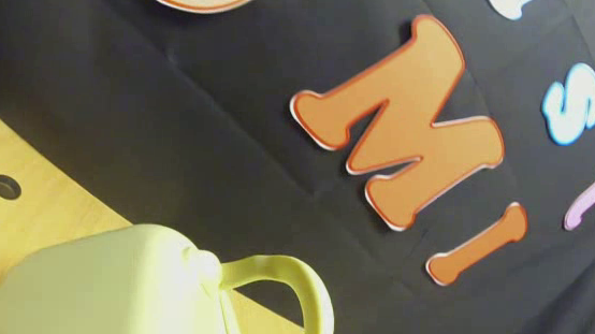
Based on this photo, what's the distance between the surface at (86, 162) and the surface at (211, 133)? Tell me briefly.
244 mm
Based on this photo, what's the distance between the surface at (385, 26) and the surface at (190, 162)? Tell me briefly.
415 mm
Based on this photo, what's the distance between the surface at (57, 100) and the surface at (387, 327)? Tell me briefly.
966 mm
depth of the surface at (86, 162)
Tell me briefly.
Roughly 542 mm.
